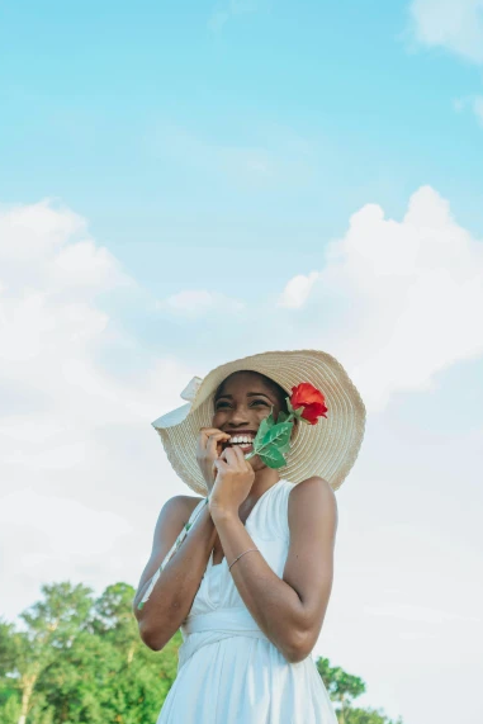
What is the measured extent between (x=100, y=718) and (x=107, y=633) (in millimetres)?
1799

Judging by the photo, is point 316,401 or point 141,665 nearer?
point 316,401

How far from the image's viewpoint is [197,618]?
2264 mm

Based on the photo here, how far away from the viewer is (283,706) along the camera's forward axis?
6.66 ft

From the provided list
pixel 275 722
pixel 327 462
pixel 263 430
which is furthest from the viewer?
pixel 327 462

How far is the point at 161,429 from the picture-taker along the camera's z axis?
3.06 m

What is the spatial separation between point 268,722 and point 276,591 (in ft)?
0.96

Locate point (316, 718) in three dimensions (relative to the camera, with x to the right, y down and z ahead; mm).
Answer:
(176, 841, 2069)

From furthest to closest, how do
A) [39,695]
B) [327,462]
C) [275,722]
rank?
1. [39,695]
2. [327,462]
3. [275,722]

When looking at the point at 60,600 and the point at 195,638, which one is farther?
the point at 60,600

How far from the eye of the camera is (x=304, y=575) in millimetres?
2097

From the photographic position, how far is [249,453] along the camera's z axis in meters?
2.53

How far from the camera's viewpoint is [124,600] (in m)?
19.0

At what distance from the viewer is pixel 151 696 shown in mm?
17661

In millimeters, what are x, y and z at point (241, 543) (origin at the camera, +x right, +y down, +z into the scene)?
(0, 444, 2129)

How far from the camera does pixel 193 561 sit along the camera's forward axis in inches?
88.2

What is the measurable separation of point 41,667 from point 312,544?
54.9ft

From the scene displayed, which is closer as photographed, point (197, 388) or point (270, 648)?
point (270, 648)

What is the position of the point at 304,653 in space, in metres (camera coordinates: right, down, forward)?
(0.15, 0.68, 2.04)

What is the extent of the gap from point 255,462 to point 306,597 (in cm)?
56

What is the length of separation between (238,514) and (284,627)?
0.48 metres

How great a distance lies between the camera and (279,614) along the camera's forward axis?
2.01 metres

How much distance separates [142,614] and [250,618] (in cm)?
30
